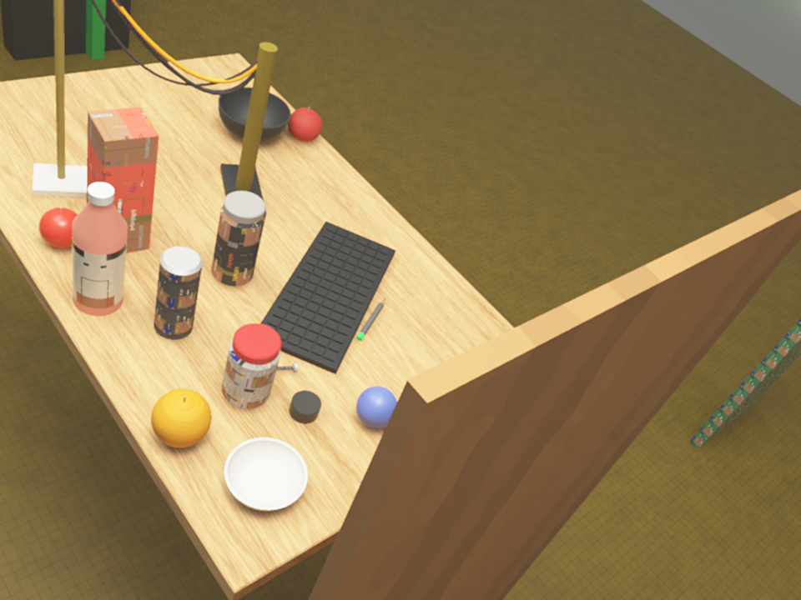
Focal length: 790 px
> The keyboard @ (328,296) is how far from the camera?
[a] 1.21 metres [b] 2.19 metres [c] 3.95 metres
[a]
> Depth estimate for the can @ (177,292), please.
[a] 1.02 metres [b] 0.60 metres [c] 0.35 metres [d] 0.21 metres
[a]
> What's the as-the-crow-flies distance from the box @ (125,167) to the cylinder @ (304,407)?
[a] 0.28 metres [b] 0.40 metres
[b]
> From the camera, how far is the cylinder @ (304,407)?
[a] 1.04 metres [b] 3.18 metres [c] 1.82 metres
[a]
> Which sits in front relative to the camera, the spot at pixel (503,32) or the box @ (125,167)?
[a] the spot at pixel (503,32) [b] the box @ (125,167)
[b]
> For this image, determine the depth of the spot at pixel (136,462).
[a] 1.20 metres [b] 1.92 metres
[b]
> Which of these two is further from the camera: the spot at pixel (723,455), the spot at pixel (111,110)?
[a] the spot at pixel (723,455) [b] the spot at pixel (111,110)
[a]
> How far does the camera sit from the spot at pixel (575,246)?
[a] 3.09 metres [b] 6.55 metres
[a]
